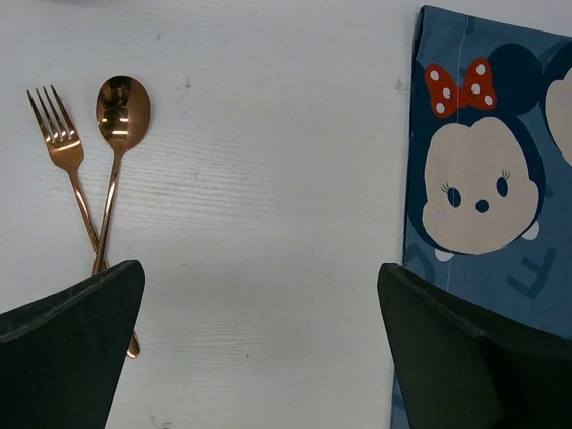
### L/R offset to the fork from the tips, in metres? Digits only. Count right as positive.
-0.156

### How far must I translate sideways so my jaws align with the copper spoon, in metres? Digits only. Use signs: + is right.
-0.105

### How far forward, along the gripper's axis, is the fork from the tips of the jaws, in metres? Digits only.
0.156

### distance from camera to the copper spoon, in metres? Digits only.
0.283

